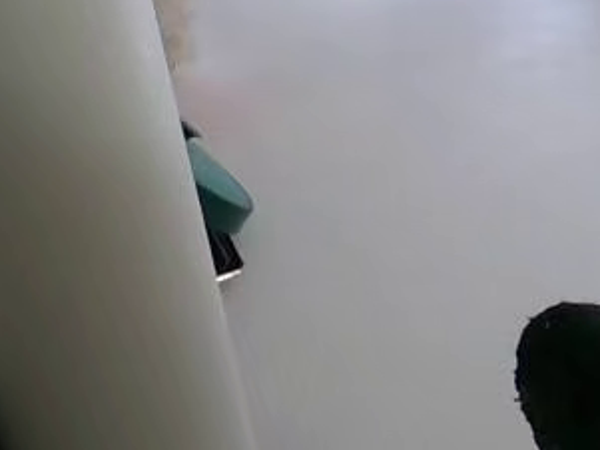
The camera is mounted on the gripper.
range the point at [2, 269] to the point at [148, 259] (cm): 1.5
the point at [148, 259] camera distance (cm): 8.1
the point at [156, 104] depth (from camera) (cm): 8.3
range to the point at [60, 184] (cm): 7.7
the point at [110, 367] to the point at [60, 184] straight line (cm): 1.9
